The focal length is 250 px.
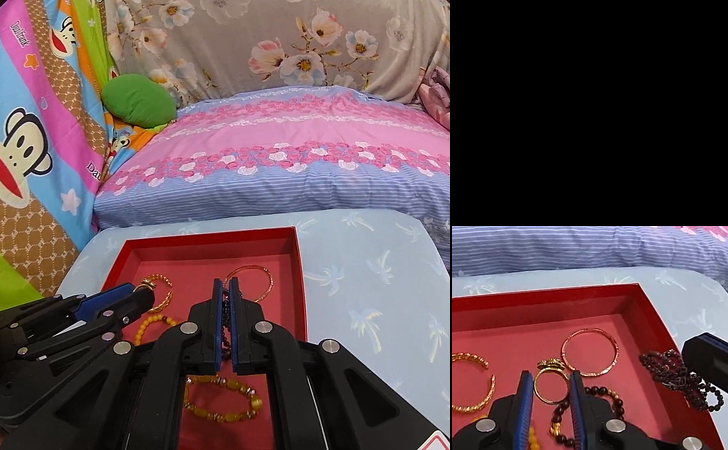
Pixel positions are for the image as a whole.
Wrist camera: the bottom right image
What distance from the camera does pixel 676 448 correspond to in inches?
2.92

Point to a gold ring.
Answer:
[547,383]

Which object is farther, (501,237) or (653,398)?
(501,237)

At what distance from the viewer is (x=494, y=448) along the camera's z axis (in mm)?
72

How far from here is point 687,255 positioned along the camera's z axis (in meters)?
0.413

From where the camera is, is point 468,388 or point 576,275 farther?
point 576,275

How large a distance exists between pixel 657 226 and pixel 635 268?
0.377 feet

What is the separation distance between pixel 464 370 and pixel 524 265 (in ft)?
0.607

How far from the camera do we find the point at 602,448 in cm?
7.6

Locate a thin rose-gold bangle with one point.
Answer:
(590,352)

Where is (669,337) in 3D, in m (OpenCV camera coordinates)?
(0.075, 0.001, 0.229)

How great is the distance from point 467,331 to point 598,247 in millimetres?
225

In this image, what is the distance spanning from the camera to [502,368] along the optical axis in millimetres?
222

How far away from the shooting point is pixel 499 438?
0.248 feet

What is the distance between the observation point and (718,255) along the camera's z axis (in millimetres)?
438

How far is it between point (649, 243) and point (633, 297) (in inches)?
6.26

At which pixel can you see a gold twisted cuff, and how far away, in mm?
(464, 384), 202 mm

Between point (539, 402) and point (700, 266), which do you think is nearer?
point (539, 402)

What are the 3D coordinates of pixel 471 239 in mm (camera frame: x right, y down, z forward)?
(-154, -130, 286)

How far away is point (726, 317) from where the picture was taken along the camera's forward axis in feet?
1.149
